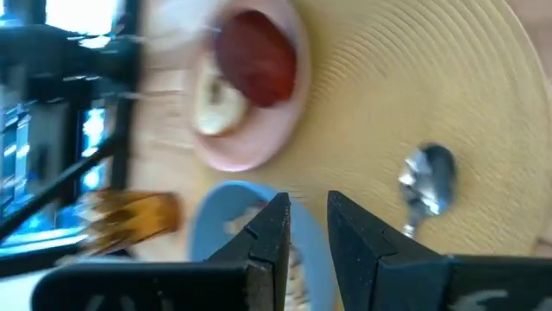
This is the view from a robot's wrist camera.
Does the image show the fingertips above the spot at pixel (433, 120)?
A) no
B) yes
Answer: A
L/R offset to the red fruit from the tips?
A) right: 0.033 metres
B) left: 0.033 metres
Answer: B
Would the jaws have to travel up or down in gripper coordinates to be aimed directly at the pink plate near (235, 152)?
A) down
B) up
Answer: A
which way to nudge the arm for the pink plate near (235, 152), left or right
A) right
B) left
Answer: B
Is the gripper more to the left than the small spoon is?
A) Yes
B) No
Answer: A
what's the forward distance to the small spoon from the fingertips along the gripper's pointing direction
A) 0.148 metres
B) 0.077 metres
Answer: B
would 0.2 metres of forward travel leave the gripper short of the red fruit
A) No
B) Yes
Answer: A
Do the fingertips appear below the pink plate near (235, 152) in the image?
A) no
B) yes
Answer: B
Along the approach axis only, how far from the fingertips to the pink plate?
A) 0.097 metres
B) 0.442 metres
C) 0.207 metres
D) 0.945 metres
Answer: C
